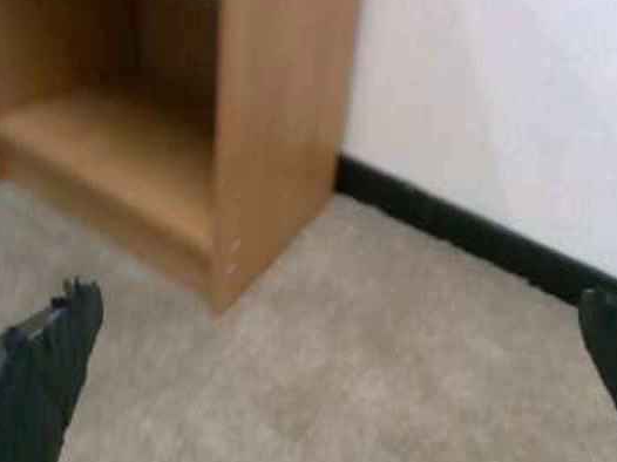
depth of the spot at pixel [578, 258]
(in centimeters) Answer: 76.5 cm
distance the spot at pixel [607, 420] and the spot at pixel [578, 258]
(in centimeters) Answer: 19.3 cm
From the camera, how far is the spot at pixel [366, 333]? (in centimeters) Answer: 67.2 cm
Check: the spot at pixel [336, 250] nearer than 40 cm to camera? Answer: No
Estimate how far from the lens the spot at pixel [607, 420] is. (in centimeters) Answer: 62.5 cm
